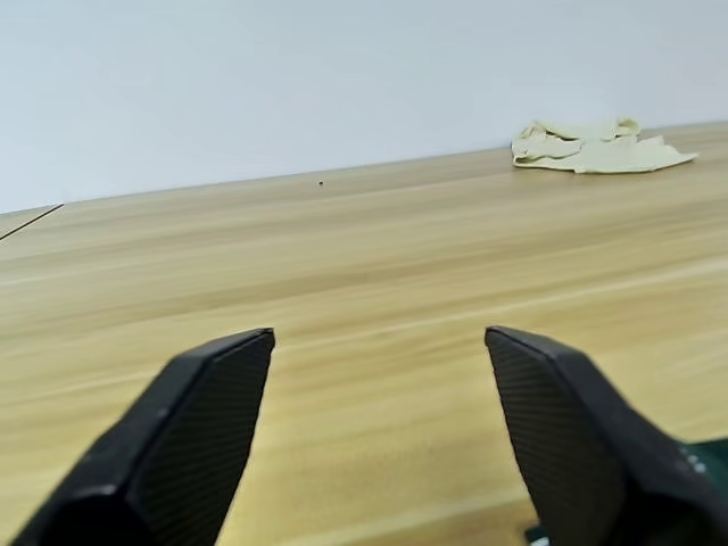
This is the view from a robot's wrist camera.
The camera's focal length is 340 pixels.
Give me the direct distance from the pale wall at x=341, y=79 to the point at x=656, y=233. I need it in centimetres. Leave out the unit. 46.0
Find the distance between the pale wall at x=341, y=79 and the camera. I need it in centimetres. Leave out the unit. 52.5
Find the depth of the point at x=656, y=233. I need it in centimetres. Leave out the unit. 32.2
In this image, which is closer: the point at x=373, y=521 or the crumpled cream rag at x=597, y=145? point at x=373, y=521
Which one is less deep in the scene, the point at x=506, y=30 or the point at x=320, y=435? point at x=320, y=435
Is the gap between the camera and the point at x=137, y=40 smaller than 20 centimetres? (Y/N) N
